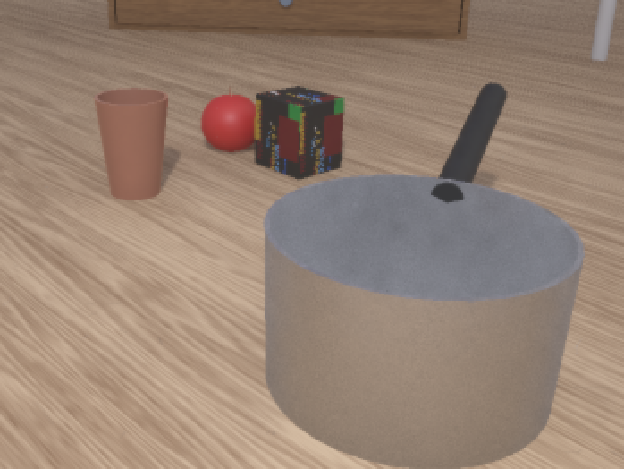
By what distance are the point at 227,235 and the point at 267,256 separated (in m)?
0.232

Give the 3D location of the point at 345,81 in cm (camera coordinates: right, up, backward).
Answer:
(5.2, 23.7, -119.4)

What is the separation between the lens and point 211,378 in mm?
452

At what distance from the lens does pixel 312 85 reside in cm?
116.4

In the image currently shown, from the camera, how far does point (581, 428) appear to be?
42.8 cm

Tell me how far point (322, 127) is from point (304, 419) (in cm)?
41.4

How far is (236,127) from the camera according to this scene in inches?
31.95

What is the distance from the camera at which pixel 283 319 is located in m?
0.402

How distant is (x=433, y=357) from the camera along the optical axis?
1.190 ft

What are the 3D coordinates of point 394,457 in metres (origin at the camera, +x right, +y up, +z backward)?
(0.040, -0.109, -0.389)

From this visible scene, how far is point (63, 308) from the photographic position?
0.517 m

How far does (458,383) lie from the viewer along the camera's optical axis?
370mm

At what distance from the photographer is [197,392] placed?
439 millimetres

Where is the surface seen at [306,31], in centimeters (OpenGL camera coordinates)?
(-1.1, 41.8, -158.0)

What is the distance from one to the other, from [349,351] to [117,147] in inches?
15.04

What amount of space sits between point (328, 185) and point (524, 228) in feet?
0.399

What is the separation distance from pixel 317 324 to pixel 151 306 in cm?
18.4
